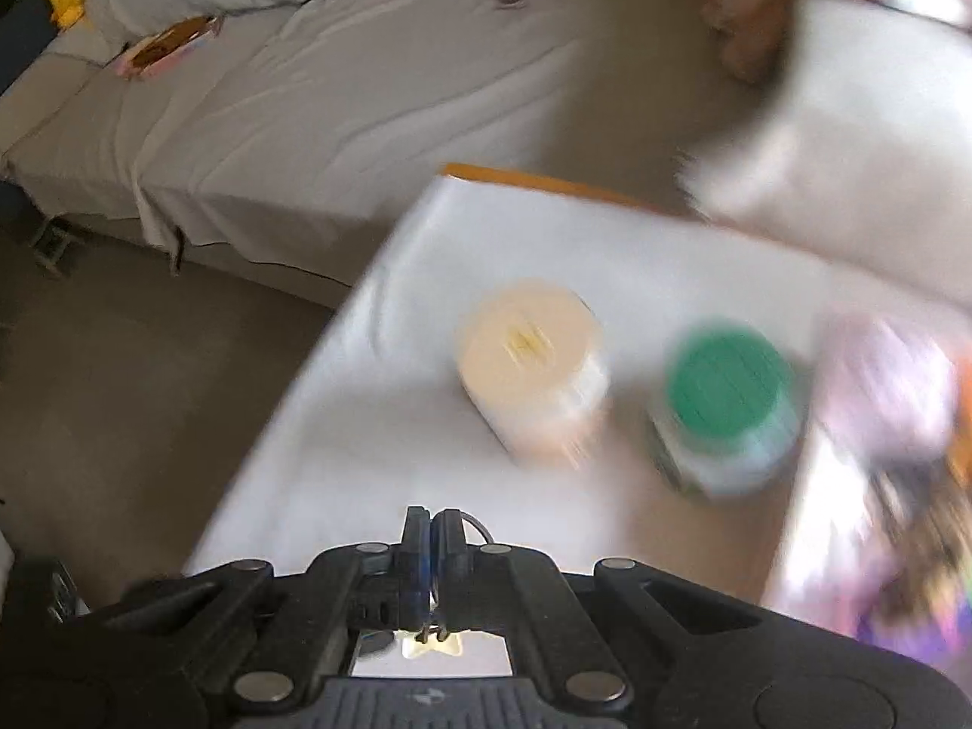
(1) If the robot picked up the green-lidded jar, which horizontal direction would it need to carry it to reach the cream lid?
Solution: left
(2) If the gripper fingers can only open to 4.3 cm, is the cream lid too wide to fit between them?
Solution: yes
